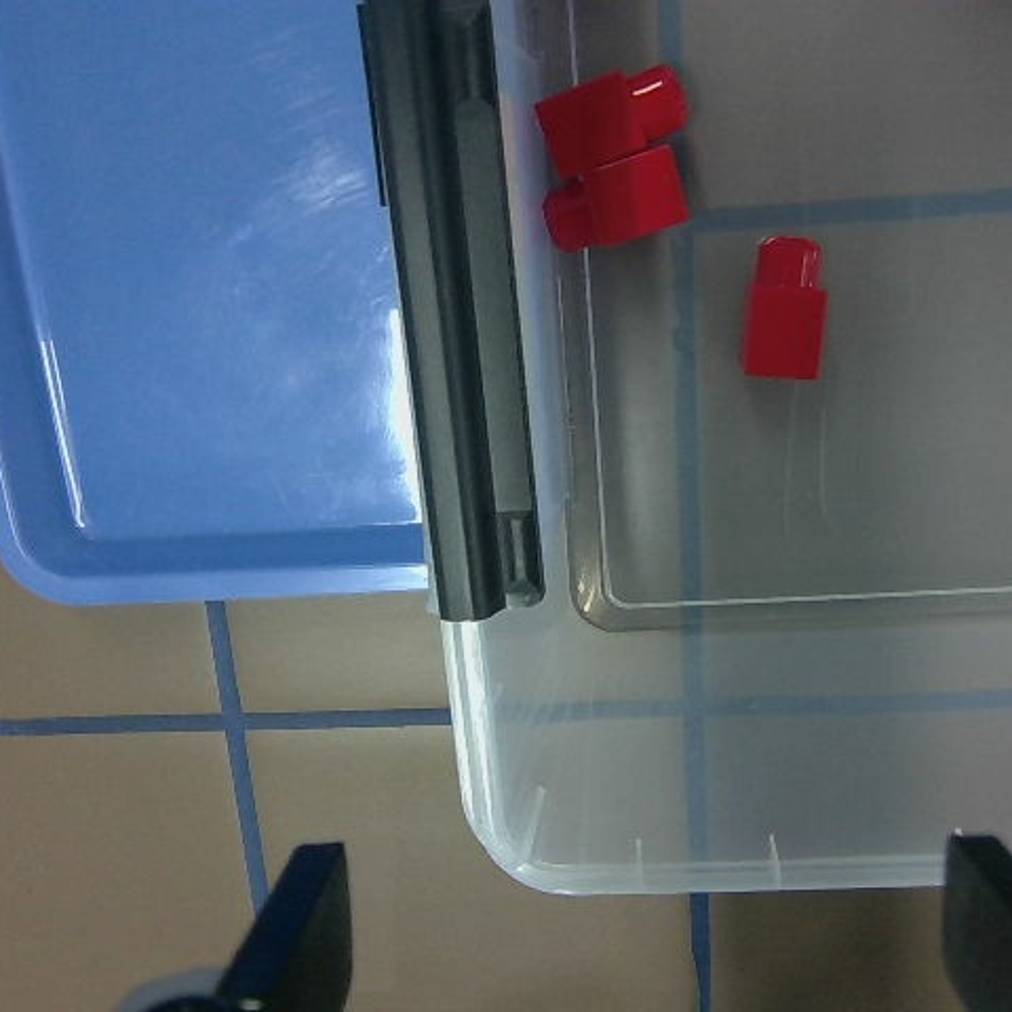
The real-world width of the red block at (785, 315) is close to 3.1 cm.
The longest side of the red block at (785, 315) is approximately 5.6 cm.
From the lens, the red block at (785, 315) is about 40.1 cm away.
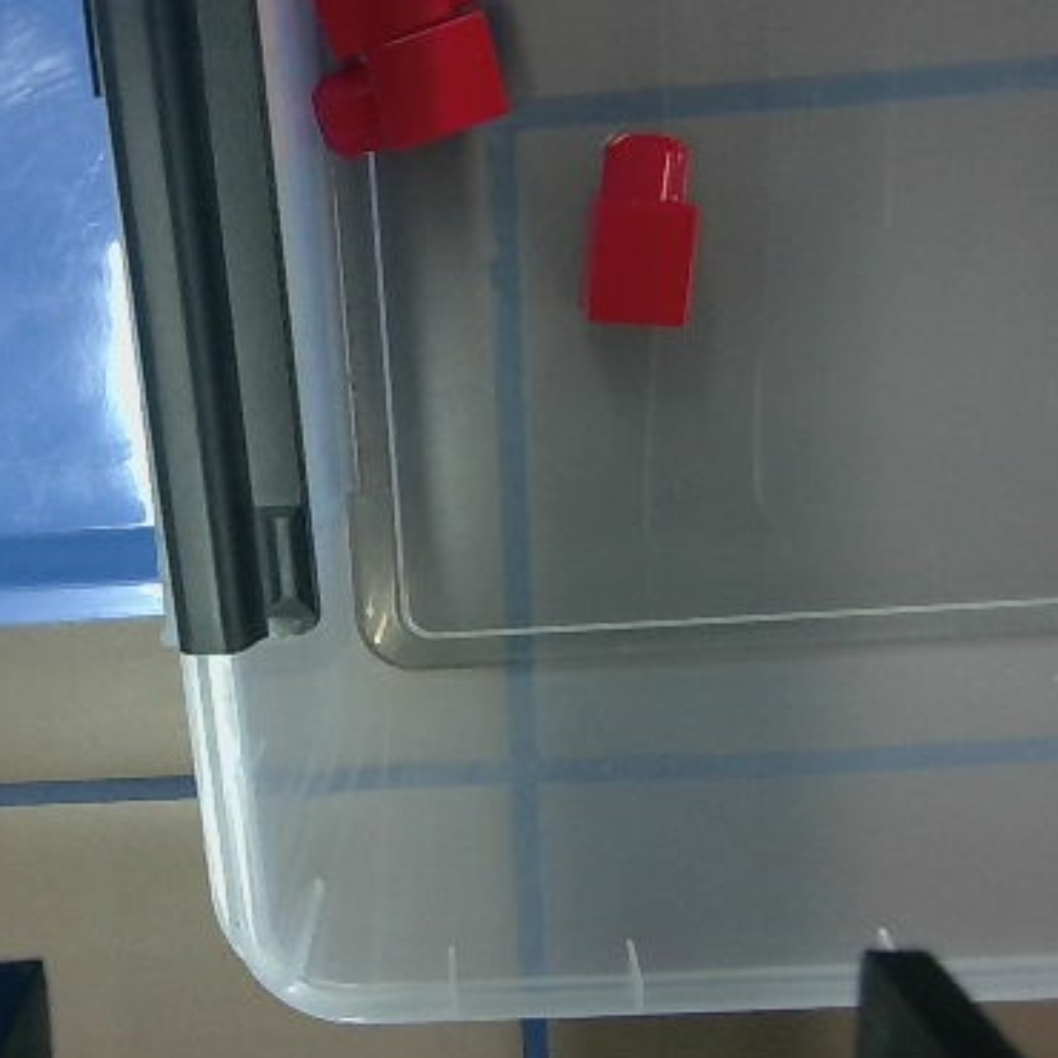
From the lens, the red block at (641, 230) is about 40.2 cm away.
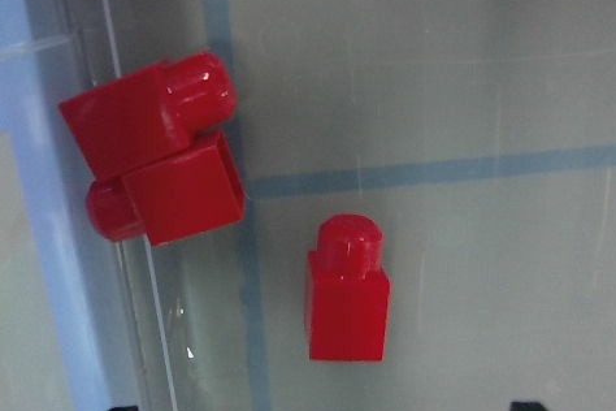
From the lens, the red block at (346, 295) is about 23.8 cm away.
